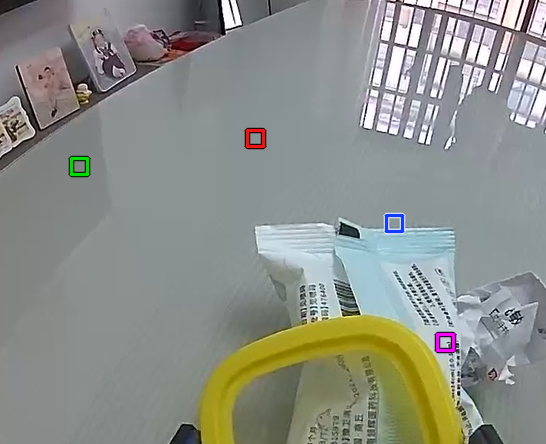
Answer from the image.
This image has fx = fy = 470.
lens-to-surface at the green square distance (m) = 0.275
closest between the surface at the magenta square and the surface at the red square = surface at the magenta square
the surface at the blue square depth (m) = 0.234
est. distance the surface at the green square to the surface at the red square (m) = 0.112
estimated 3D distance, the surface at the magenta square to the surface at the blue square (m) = 0.109
